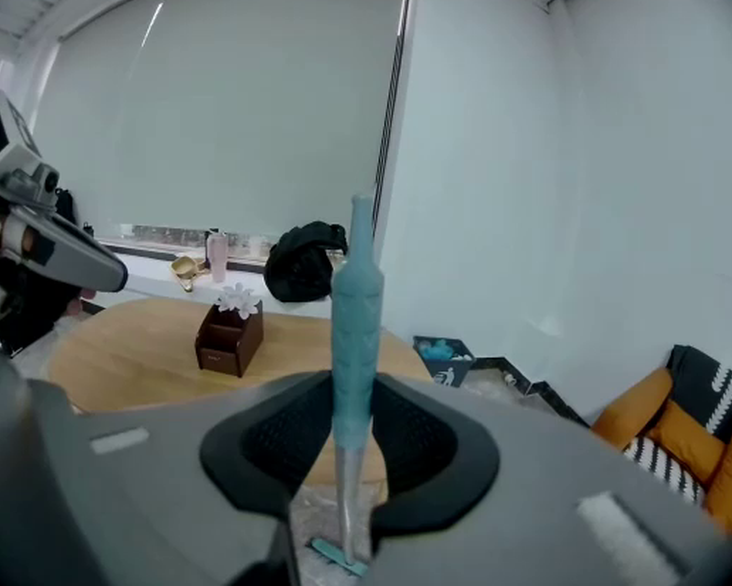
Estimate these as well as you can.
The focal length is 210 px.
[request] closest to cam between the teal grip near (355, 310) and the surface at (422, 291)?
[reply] the teal grip near (355, 310)
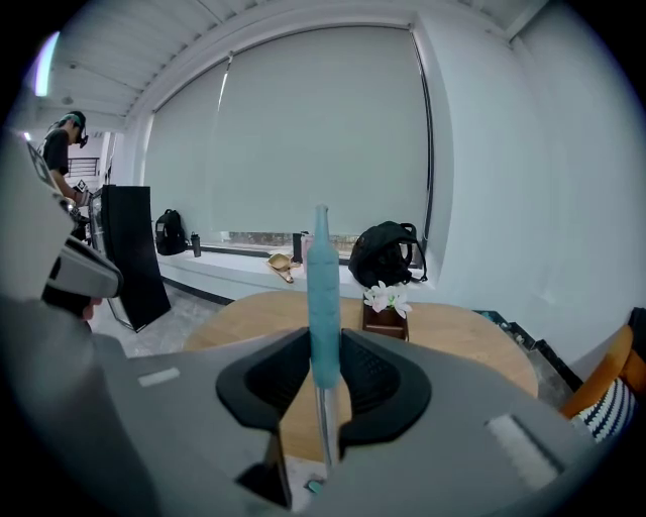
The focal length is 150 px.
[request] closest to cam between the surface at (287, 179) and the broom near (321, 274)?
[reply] the broom near (321, 274)
